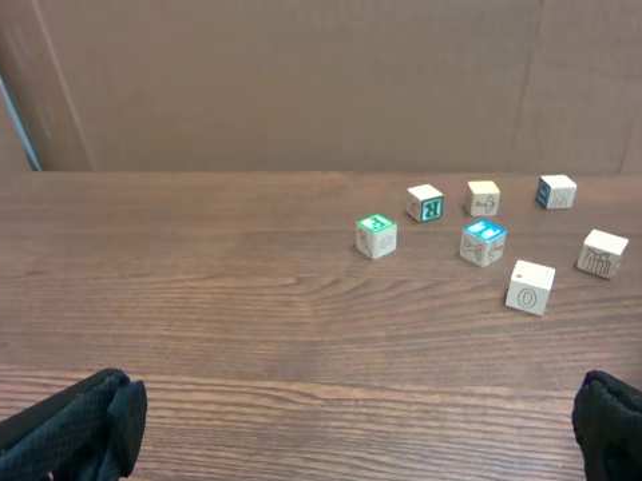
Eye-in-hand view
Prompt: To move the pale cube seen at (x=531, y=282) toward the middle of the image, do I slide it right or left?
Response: left

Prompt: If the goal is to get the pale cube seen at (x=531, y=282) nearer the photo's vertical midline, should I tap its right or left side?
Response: right

